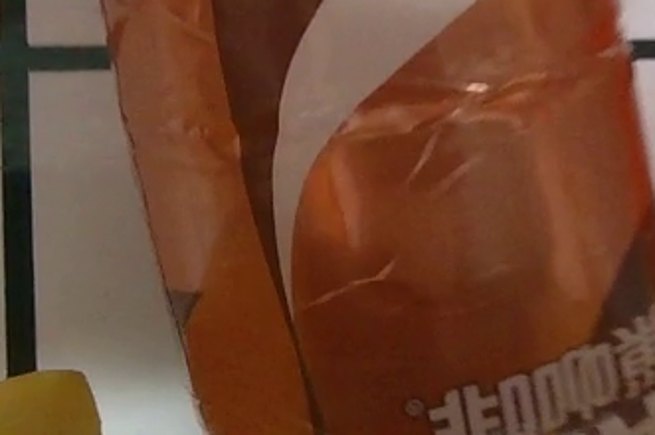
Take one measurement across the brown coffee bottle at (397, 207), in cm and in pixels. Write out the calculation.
Physical size ≈ 5.1 cm
Edge pixels: (156, 251), (645, 162)
Size in the image = √((645 - 156)² + (251 - 162)²) = 497 px
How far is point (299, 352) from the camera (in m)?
0.07
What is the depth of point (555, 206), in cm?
7.4
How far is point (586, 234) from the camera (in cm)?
7.6
